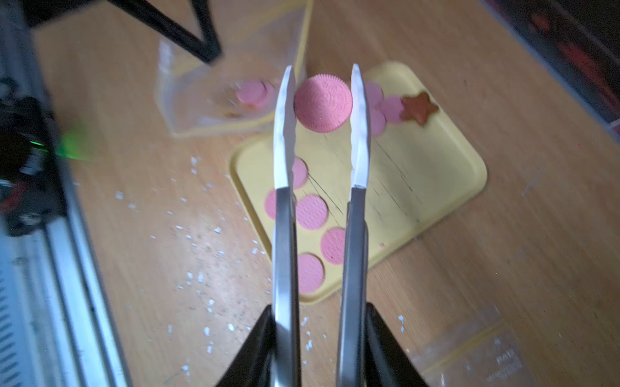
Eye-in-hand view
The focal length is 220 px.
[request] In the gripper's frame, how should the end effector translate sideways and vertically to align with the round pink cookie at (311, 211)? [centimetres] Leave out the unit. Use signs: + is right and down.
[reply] [-0.5, +6.3]
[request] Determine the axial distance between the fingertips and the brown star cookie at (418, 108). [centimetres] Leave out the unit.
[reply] 26.4
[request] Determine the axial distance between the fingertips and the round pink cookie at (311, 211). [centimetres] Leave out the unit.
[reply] 18.4
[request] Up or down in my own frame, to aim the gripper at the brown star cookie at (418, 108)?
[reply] up
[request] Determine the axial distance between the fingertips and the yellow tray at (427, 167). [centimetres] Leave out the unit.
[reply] 22.3
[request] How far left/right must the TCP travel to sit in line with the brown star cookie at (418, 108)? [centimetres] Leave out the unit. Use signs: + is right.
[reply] +14.6
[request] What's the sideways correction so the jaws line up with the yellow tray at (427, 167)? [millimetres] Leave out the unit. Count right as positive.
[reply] +155
